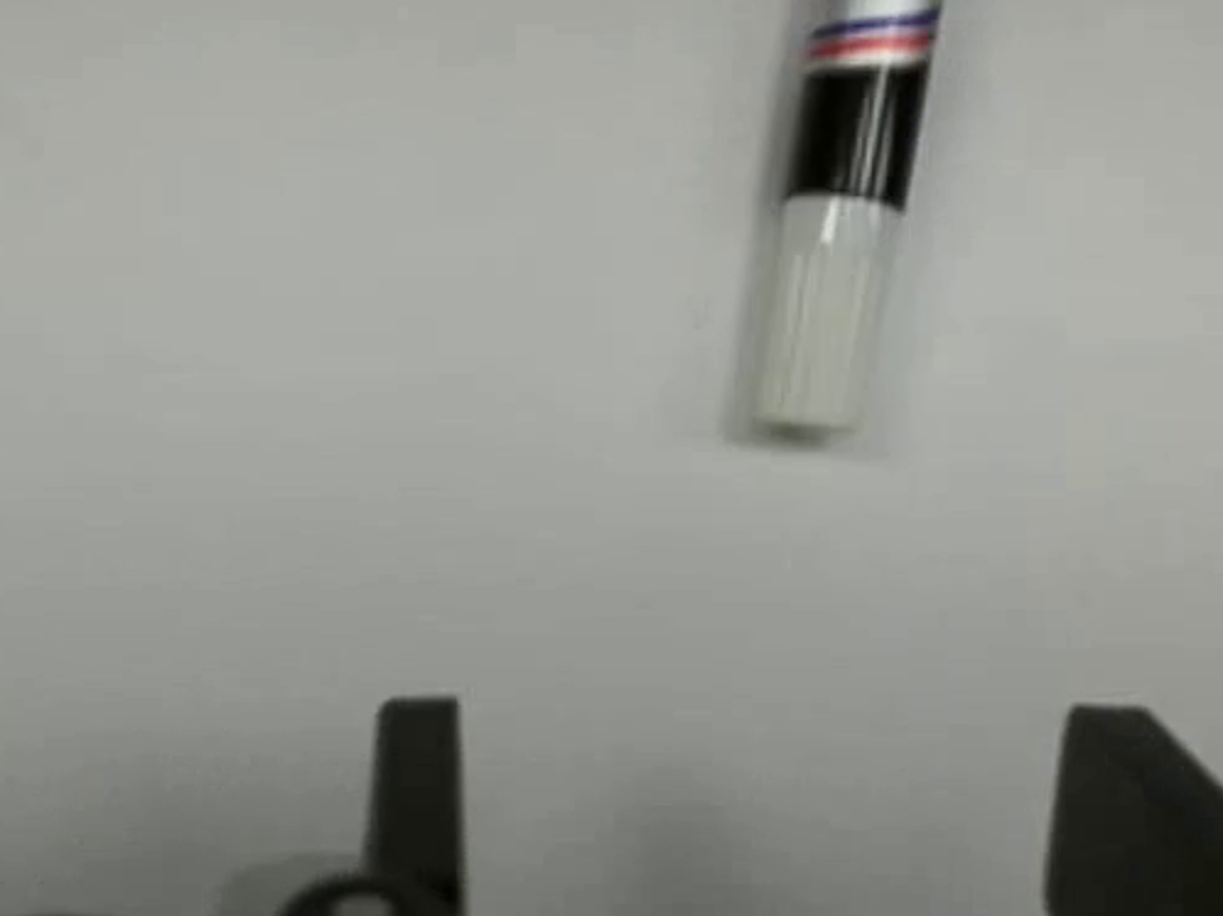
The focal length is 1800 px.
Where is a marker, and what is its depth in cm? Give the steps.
Location: (868, 45)
Edges: (803, 54), (926, 76)
Span in the image = √((926 − 803)² + (76 − 54)²) = 125 px
True span ≈ 1.5 cm
Distance from the camera = focal length × true span / span in the image = 1800 × 1.5 / 125 = 21.6 cm
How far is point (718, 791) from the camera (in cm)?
23.2
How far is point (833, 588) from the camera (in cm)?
23.1
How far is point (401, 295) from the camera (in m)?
0.225
